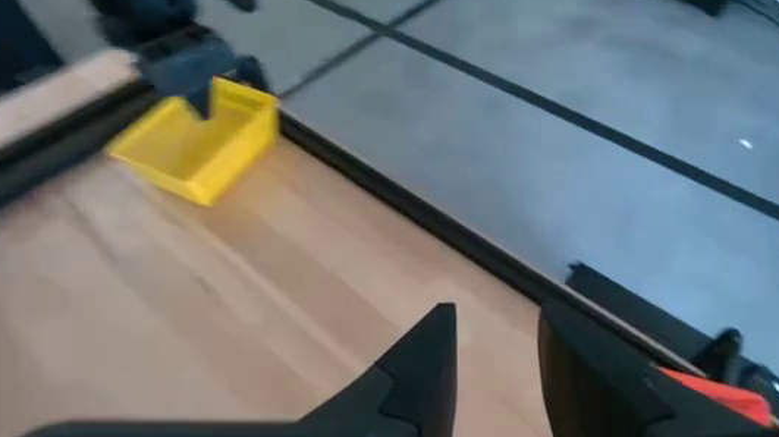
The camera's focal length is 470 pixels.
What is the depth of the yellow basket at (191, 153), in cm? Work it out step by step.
Physical size ~ 12.2 cm
Opposite edges: (167, 100), (240, 173)
Apparent size = sqrt((240 - 167)**2 + (173 - 100)**2) = 103 px
Distance from the camera = focal length * physical size / apparent size = 470 * 12.2 / 103 = 55.7 cm
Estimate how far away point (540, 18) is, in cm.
226.6
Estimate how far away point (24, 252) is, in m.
0.492
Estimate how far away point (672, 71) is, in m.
2.005
